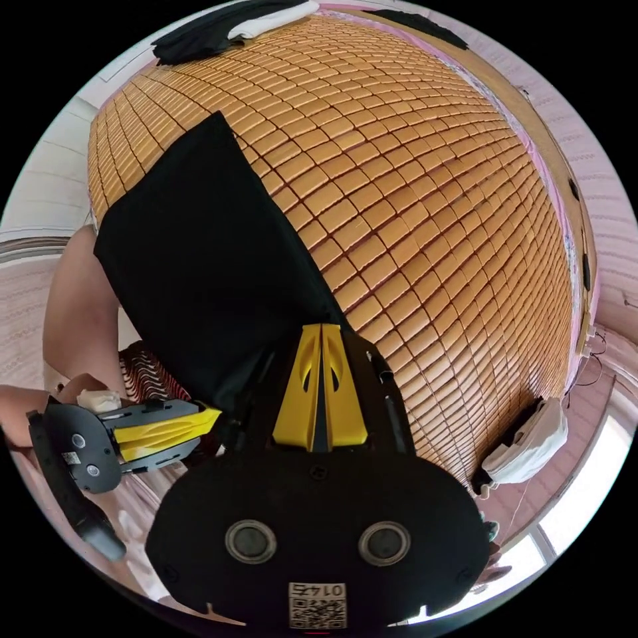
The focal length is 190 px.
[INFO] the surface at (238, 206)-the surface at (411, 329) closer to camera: The surface at (238, 206).
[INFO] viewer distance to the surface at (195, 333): 15.7 cm.
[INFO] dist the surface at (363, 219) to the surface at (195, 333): 19.0 cm.
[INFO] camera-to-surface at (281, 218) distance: 14.1 cm.
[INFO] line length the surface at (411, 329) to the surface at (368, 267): 7.4 cm.
